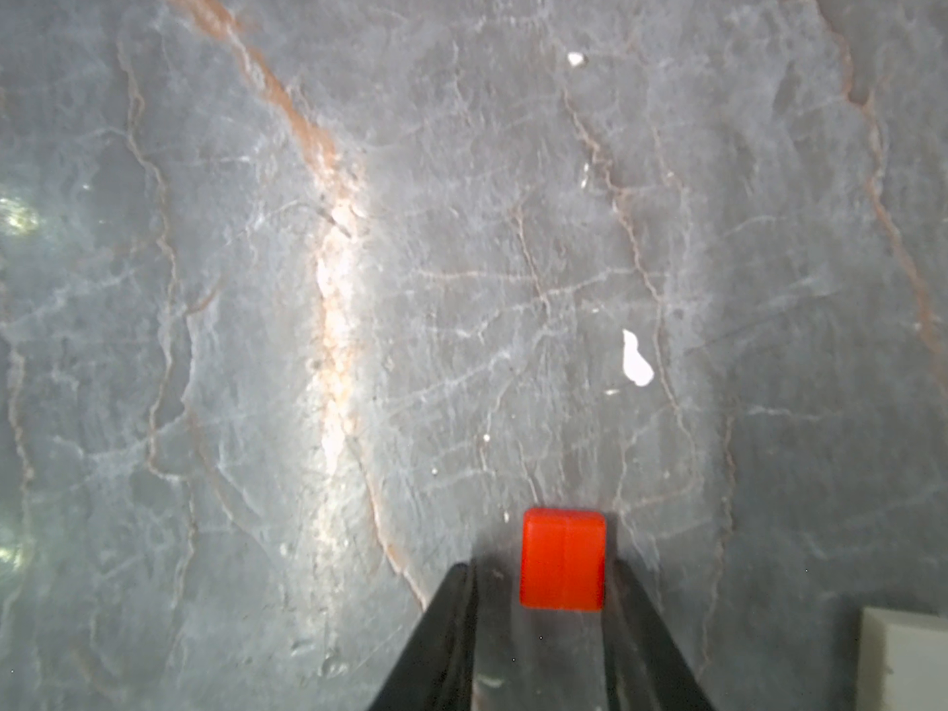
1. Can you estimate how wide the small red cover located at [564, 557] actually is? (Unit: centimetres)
1.7 cm
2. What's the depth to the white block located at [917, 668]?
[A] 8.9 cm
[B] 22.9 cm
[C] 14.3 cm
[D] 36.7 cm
[A]
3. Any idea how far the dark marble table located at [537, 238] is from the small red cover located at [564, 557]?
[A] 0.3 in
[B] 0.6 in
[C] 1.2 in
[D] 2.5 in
[D]
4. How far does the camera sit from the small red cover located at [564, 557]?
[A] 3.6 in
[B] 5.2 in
[A]
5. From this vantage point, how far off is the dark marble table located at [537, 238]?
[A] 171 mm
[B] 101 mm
[B]
